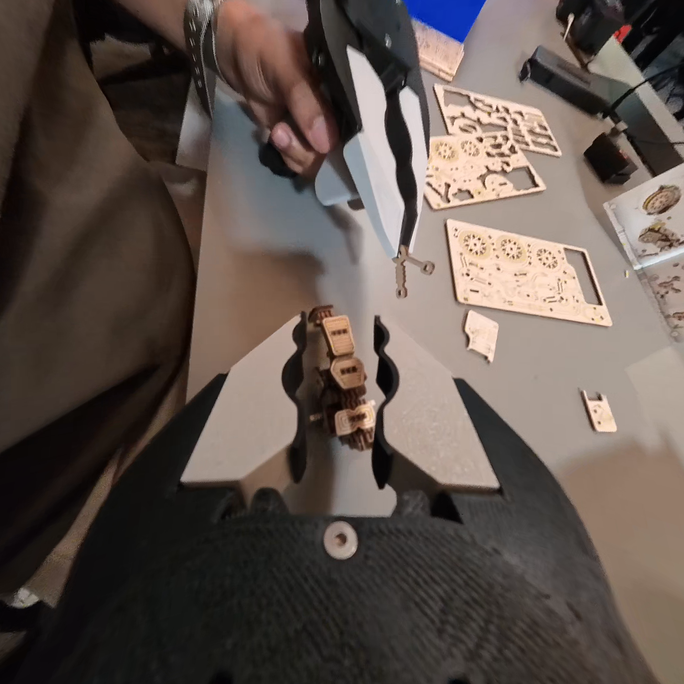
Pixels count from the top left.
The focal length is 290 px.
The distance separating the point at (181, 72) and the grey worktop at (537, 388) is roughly 167 centimetres.
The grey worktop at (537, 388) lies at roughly 23 centimetres from the camera.
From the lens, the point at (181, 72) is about 116 centimetres away.
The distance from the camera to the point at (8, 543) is 16 centimetres.
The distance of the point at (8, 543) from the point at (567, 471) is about 35 centimetres.
